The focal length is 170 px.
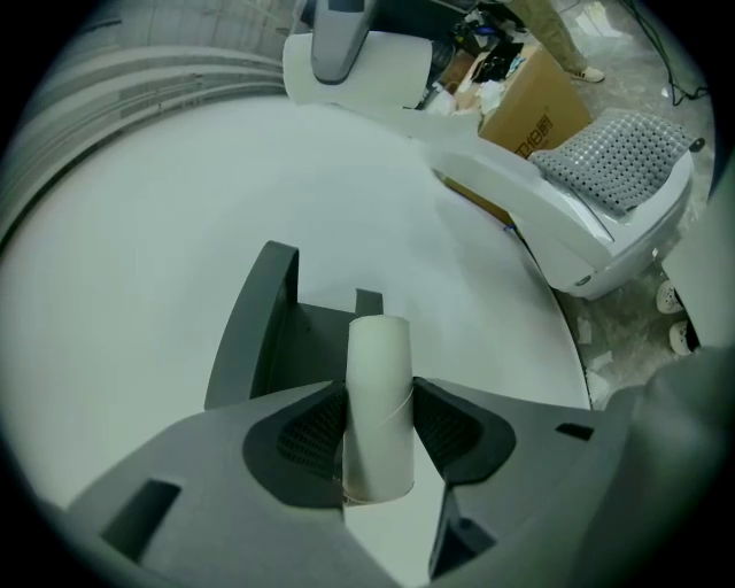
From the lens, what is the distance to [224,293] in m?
0.164

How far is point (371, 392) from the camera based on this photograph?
8.7 cm

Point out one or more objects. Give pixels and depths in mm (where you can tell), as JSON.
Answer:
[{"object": "holder", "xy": [258, 334]}, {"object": "old roll", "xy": [378, 391], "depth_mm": 87}]

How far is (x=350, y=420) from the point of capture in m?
0.086

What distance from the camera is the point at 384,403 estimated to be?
84mm

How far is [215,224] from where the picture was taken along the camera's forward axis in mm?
188

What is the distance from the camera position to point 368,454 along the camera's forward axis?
75 millimetres

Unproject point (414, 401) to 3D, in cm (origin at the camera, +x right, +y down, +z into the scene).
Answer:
(2.6, 6.4, 9.2)

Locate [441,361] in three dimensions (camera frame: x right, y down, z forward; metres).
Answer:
(0.097, 0.092, 0.219)

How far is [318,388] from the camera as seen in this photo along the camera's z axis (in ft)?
0.260

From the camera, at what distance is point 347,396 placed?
0.092m
